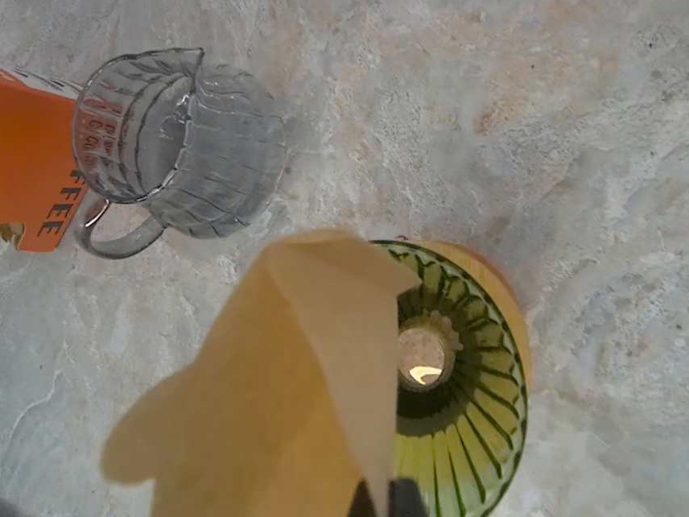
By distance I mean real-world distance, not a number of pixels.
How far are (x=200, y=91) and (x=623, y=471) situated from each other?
0.306 m

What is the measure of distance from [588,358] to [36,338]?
15.77 inches

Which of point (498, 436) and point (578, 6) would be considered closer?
point (498, 436)

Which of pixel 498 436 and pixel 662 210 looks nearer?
pixel 498 436

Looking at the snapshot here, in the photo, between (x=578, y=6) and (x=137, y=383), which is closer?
(x=578, y=6)

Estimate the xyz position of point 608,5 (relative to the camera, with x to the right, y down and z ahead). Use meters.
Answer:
(0.157, -0.141, 0.297)

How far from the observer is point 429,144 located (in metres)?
0.337

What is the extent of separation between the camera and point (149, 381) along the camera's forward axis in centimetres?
41.1

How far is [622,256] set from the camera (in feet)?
0.987

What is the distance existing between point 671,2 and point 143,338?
1.324 feet

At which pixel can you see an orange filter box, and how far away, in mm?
(22, 154), 345 mm

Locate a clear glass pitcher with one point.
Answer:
(189, 146)

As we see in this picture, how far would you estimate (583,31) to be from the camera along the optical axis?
0.303 m

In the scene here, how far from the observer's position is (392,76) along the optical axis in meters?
0.344

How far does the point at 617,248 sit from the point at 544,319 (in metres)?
0.057

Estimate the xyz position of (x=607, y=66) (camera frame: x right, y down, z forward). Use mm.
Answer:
(155, -106, 299)

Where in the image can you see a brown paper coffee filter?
(271,437)

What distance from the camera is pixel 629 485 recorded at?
304 mm

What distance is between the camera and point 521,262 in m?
0.320

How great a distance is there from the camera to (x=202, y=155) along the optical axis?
11.92 inches
